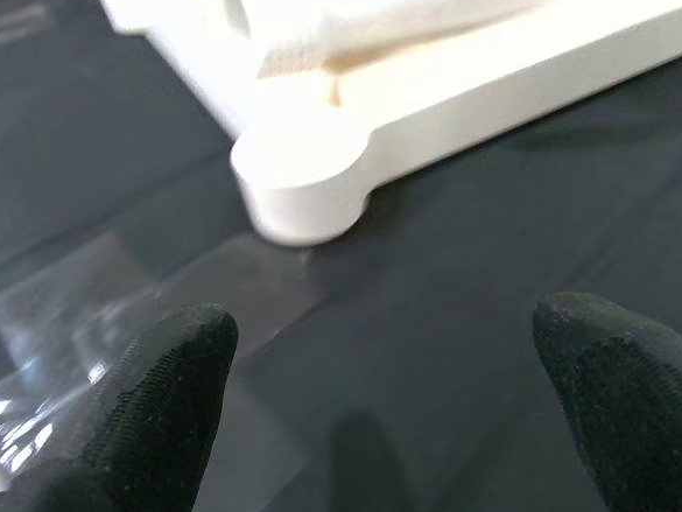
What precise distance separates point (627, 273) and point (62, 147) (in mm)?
298

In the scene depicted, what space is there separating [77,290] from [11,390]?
0.045 metres

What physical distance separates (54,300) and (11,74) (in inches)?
9.85

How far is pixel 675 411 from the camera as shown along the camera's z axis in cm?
6.1

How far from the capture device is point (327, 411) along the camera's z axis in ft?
0.506

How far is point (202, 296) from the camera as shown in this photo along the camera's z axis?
19.0 cm

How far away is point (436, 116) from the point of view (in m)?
0.211

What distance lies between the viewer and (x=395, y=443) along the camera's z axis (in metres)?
0.145

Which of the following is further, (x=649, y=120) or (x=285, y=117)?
(x=649, y=120)

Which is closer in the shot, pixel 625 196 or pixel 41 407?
pixel 41 407

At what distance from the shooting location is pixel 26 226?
230 mm

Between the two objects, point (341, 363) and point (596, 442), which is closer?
point (596, 442)

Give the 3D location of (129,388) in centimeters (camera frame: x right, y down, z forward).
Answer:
(-3.0, 1.9, 6.7)

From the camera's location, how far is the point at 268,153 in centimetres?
19.7

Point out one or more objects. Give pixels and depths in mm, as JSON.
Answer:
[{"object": "socket", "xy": [303, 188], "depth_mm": 181}]

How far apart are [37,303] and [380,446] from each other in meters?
0.148

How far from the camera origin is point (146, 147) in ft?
0.893

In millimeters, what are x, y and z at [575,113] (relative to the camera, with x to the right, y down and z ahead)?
(129, -78, 257)
